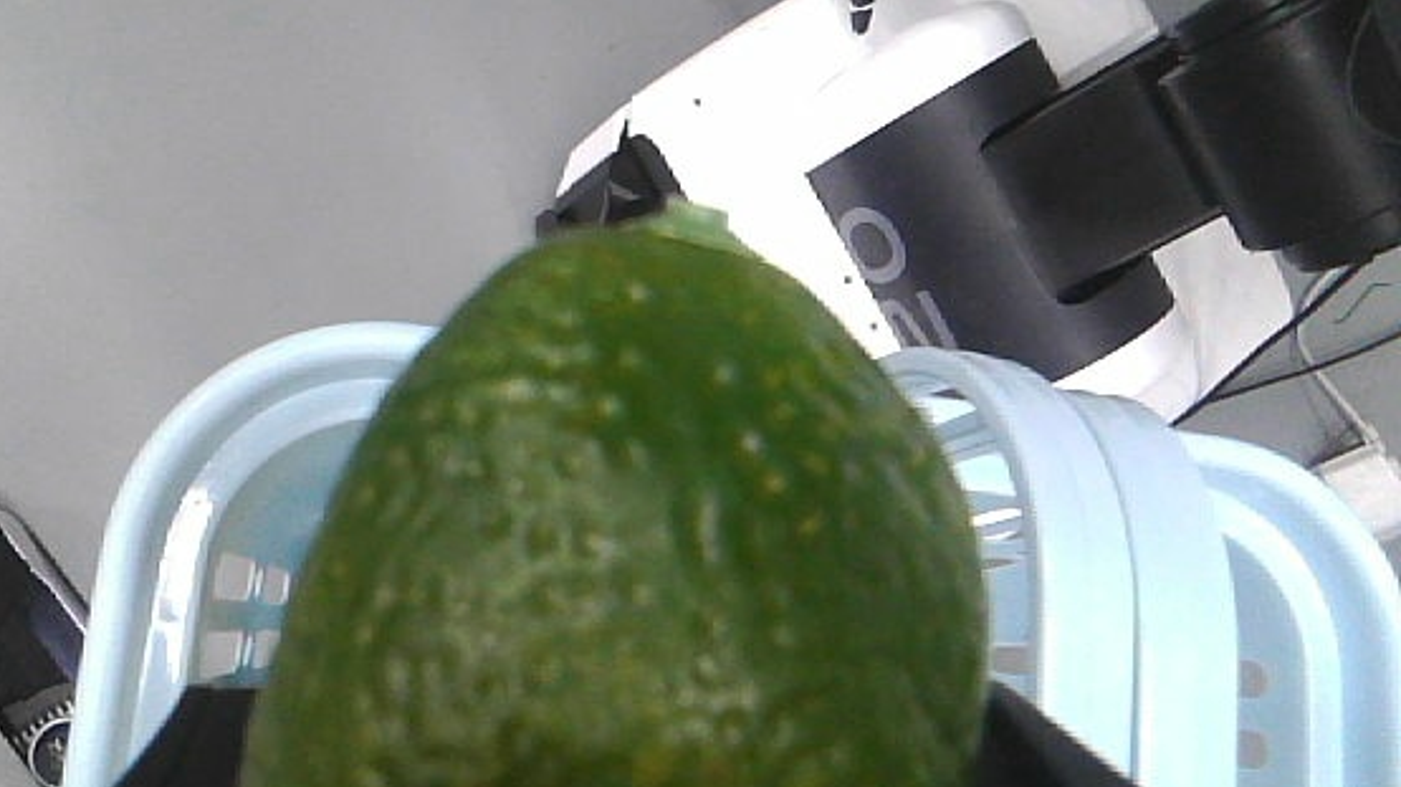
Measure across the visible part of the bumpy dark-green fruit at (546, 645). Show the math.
Physical size ~ 5.4 cm
Edges: (279, 645), (984, 645)
Size in pixels = 984 - 279 = 705 px
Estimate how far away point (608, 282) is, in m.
0.096
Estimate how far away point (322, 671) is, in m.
0.087
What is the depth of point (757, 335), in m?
0.095
